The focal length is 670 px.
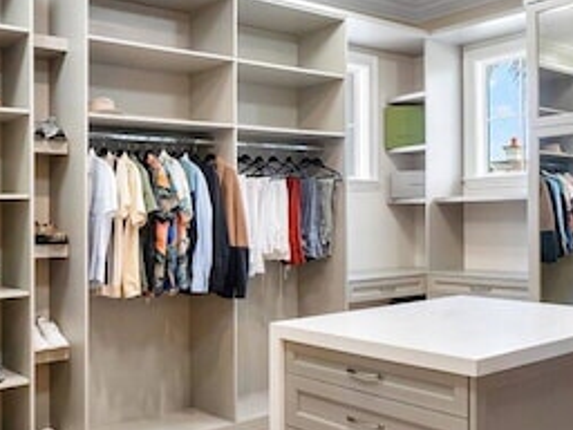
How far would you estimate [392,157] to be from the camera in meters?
5.22

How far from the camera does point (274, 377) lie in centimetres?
249

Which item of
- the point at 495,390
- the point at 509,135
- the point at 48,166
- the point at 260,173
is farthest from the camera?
the point at 509,135

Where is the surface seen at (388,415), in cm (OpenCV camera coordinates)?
(30, 62, 213)

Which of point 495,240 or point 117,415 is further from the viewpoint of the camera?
point 495,240

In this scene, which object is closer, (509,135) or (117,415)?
(117,415)

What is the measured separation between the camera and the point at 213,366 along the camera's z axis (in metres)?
3.83

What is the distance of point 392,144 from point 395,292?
1114 millimetres

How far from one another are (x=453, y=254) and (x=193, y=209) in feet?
7.76

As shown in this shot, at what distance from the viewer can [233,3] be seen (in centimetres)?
372

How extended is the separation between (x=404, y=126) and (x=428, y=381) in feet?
10.7

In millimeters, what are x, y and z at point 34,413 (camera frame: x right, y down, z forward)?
(-1228, 963, 3113)

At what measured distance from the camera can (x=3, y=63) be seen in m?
3.21

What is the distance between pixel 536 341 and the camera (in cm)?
216

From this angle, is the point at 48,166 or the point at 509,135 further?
the point at 509,135

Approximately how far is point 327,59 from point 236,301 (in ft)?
5.41

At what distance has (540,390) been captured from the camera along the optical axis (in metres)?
2.18

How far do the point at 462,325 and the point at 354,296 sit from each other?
6.71ft

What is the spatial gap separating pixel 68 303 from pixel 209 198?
93cm

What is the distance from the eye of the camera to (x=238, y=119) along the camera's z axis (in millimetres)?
4209

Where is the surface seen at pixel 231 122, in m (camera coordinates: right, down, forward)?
(-0.32, -0.51, 3.71)

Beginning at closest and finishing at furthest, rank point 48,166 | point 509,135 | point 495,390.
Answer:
1. point 495,390
2. point 48,166
3. point 509,135

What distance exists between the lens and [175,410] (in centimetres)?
386
